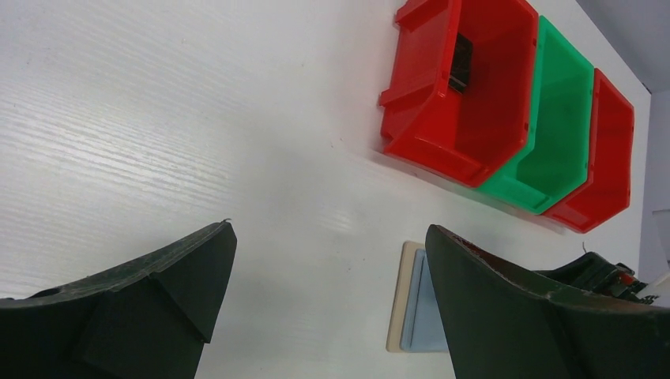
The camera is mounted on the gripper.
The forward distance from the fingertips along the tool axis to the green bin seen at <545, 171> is 195 mm.
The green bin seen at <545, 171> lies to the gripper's right.
